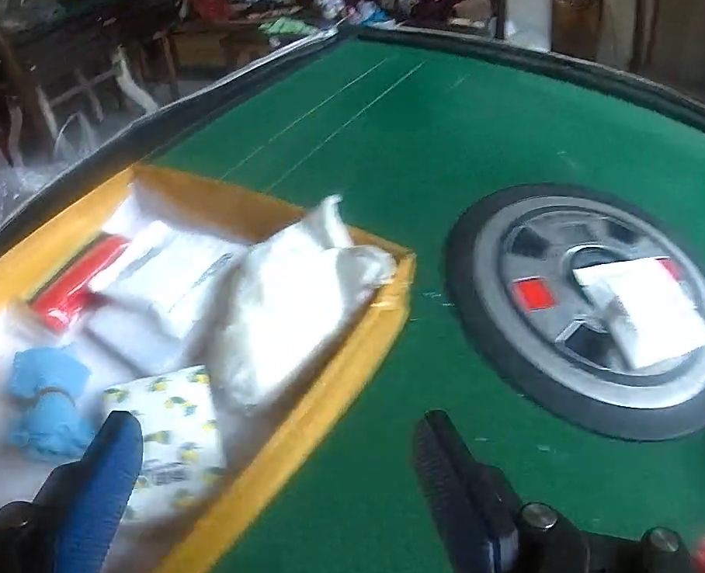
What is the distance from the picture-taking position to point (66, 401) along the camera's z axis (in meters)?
0.18

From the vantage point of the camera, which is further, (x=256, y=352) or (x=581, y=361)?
(x=581, y=361)

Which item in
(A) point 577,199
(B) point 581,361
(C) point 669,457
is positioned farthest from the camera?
(A) point 577,199

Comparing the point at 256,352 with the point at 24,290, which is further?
the point at 24,290

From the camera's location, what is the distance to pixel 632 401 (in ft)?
0.72

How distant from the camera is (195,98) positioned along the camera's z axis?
0.47 m

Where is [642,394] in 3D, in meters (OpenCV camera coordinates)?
(0.161, 0.056, 0.221)

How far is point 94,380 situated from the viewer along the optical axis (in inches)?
8.85

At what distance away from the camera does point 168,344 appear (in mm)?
227

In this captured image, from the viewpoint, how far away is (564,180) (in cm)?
36.6

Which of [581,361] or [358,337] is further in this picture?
[581,361]

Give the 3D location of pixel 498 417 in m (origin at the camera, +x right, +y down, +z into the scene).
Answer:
(0.072, 0.062, 0.218)

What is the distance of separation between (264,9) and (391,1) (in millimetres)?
773

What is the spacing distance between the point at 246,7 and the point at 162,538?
2.89 m

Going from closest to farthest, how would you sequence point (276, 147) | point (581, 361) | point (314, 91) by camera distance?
point (581, 361) → point (276, 147) → point (314, 91)

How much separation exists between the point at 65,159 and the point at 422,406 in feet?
2.70

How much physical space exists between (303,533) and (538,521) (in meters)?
0.13

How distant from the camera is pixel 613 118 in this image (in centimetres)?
46.8

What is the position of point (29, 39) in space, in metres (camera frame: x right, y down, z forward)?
(-1.041, -0.857, 1.174)

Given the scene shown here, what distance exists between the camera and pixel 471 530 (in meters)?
0.07

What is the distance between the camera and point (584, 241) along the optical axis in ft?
1.01

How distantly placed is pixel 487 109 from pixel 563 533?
0.47 m

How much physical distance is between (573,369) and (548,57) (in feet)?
1.70
